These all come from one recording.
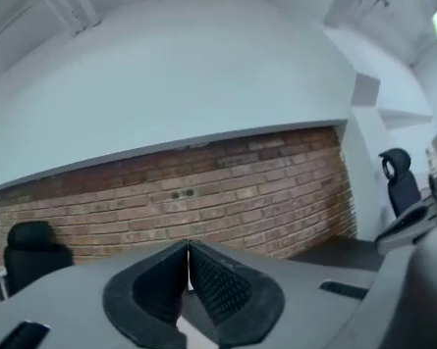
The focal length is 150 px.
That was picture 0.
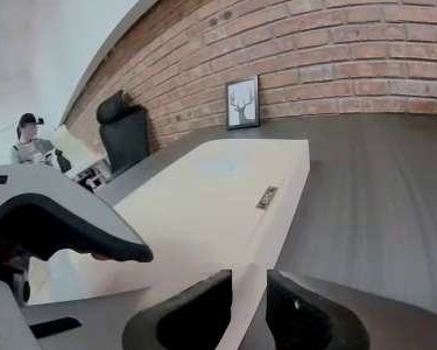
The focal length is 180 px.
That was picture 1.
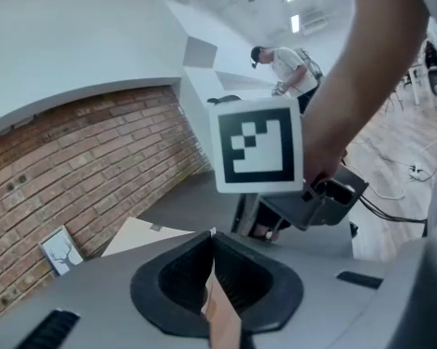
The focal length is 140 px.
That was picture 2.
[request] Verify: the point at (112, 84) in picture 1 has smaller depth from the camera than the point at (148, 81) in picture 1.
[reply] no
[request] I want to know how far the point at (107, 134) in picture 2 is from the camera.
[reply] The distance between the lens and the point at (107, 134) in picture 2 is 57.3 centimeters.
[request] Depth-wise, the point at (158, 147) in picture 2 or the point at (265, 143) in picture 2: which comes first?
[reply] Of the point at (158, 147) in picture 2 and the point at (265, 143) in picture 2, nearest the camera position is the point at (265, 143) in picture 2.
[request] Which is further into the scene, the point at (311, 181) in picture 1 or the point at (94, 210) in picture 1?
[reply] Of the point at (311, 181) in picture 1 and the point at (94, 210) in picture 1, the one farther from the camera is the point at (311, 181) in picture 1.
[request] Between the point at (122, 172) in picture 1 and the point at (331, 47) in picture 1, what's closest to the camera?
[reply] The nearer to the camera, of the point at (122, 172) in picture 1 and the point at (331, 47) in picture 1, is the point at (331, 47) in picture 1.
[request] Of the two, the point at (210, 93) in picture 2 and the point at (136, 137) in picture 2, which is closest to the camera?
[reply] Depth-wise, of the point at (210, 93) in picture 2 and the point at (136, 137) in picture 2, the nearer is the point at (136, 137) in picture 2.
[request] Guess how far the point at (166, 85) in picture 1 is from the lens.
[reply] Measured from the camera, the point at (166, 85) in picture 1 is 89.9 centimeters away.
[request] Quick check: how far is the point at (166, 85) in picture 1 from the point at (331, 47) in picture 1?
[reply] The direct distance between the point at (166, 85) in picture 1 and the point at (331, 47) in picture 1 works out to 78.7 centimeters.
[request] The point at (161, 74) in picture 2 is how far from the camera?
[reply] Along the camera's viewing axis, the point at (161, 74) in picture 2 is 69.8 centimeters out.
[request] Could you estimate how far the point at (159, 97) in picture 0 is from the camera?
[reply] The distance between the camera and the point at (159, 97) in picture 0 comes out to 60.0 centimeters.
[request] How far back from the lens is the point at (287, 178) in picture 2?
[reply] Seen from the camera, the point at (287, 178) in picture 2 lies at a depth of 9.4 centimeters.
